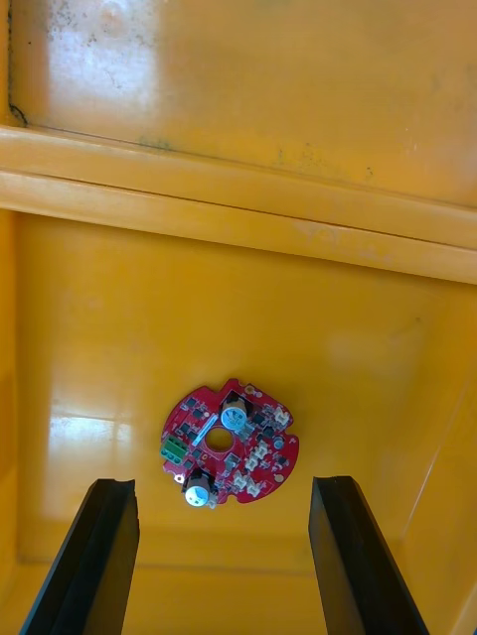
Prompt: Tell me if the round red circuit board at 230,451 is farther away than the surface at 351,77.
(A) Yes
(B) No
Response: (A) Yes

Prompt: Tell me the distance from the viewpoint to the surface at 36,326.
(A) 965 millimeters
(B) 237 millimeters
(C) 378 millimeters
(D) 604 millimeters
Response: (B) 237 millimeters

Prompt: How far is the surface at 346,126 from where the picture was taken?
(A) 303 millimeters
(B) 212 millimeters
Response: (B) 212 millimeters

Prompt: Let me check the distance from the round red circuit board at 230,451 to the surface at 137,266.
(A) 138 millimeters
(B) 227 millimeters
(C) 609 millimeters
(D) 371 millimeters
Response: (A) 138 millimeters

Prompt: From where this photo was taken, how far away is the surface at 137,266?
(A) 150 millimeters
(B) 228 millimeters
(C) 98 millimeters
Response: (B) 228 millimeters

Prompt: The surface at 331,56 or the surface at 354,251, farther from camera?
(A) the surface at 331,56
(B) the surface at 354,251
Response: (A) the surface at 331,56

Prompt: Measure the surface at 36,326 to the surface at 138,598, straight line.
(A) 223 millimeters
(B) 113 millimeters
Response: (A) 223 millimeters

